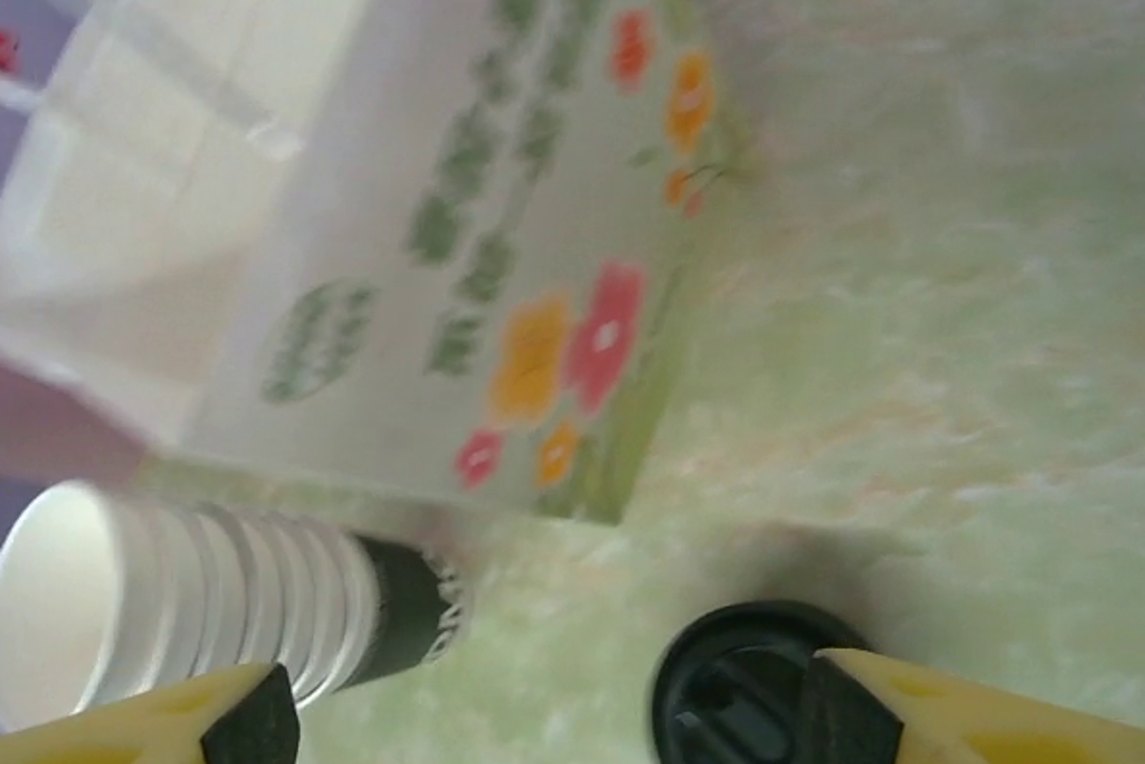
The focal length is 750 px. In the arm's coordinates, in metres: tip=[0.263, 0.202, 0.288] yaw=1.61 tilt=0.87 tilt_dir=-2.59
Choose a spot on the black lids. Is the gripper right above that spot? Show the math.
Black lids: pixel (745, 724)
Where the gripper would land: (873, 639)
Gap right in the picture: about -0.036 m
Gap up in the picture: about -0.027 m
Picture right, in the arm's axes = (cos(yaw), sin(yaw)) = (cos(1.61), sin(1.61)) = (-0.039, 0.999)
Picture up, in the arm's axes = (-sin(yaw), cos(yaw)) = (-0.999, -0.039)
Move = gap right * picture right + gap up * picture up = -0.036 * (-0.039, 0.999) + (-0.027) * (-0.999, -0.039) = (0.028, -0.035) m
Target = tip + move = (0.263, 0.202) + (0.028, -0.035) = (0.291, 0.167) m
Length of the move = sqrt(0.028^2 + (-0.035)^2) = 0.045 m
Lined up (within 0.02 m)? 0.045 >= 0.02, so no
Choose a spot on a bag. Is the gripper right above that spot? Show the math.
Bag: pixel (416, 224)
Where the gripper would land: (873, 639)
Gap right in the picture: about -0.065 m
Gap up in the picture: about 0.110 m
Picture right, in the arm's axes = (cos(yaw), sin(yaw)) = (cos(1.61), sin(1.61)) = (-0.039, 0.999)
Picture up, in the arm's axes = (-sin(yaw), cos(yaw)) = (-0.999, -0.039)
Move = gap right * picture right + gap up * picture up = -0.065 * (-0.039, 0.999) + 0.110 * (-0.999, -0.039) = (-0.107, -0.069) m
Target = tip + move = (0.263, 0.202) + (-0.107, -0.069) = (0.156, 0.133) m
Length of the move = sqrt((-0.107)^2 + (-0.069)^2) = 0.127 m
Lined up (within 0.02 m)? 0.127 >= 0.02, so no
